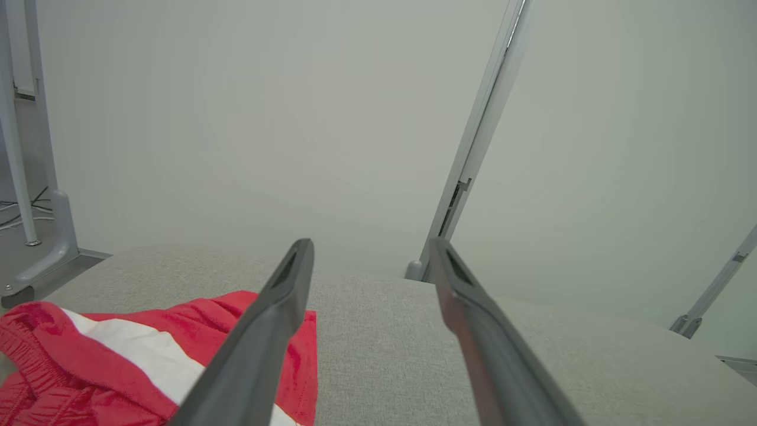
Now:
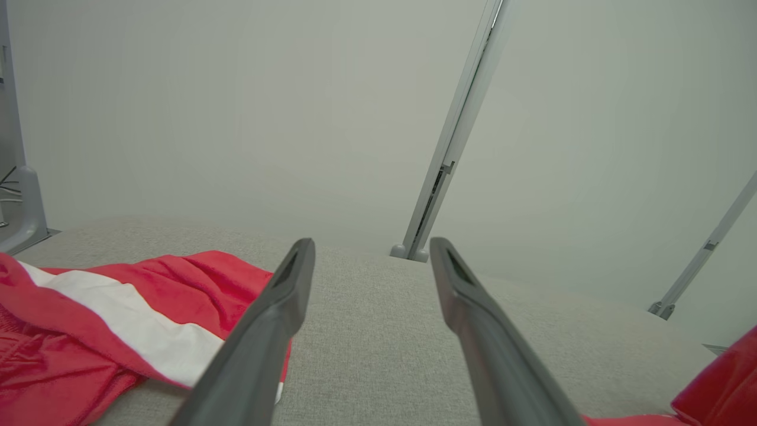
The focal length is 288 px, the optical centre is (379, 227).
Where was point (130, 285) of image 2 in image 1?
[167, 333]
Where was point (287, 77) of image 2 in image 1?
[305, 101]
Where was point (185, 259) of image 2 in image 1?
[215, 302]
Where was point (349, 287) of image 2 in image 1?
[370, 320]
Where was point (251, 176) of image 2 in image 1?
[270, 196]
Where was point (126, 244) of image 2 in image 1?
[157, 279]
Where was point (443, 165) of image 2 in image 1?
[460, 183]
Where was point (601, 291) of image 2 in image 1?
[624, 306]
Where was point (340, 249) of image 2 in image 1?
[360, 276]
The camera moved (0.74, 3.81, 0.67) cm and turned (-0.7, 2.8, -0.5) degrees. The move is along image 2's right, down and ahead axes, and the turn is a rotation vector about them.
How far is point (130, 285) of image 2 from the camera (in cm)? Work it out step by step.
Same point in image 1: (167, 333)
Lens distortion: too large to triangulate
Depth ≈ 21.5 cm
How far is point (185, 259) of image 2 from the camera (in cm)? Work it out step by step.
Same point in image 1: (215, 302)
Lens distortion: small
Without the rotation = (215, 302) rotated by (0.7, -2.8, 0.5) degrees = (196, 299)
Parallax in y = 299 - 259 = 40 px
Pixels from centre = 299 - 227 = 72 px
Depth = (focal length * move down - pixels from centre * move ahead) / parallax = (288 * 3.81 - 72 * 0.67) / 40 = (1097.28 - 48.24) / 40 = 1049.04 / 40 = 26.2 cm
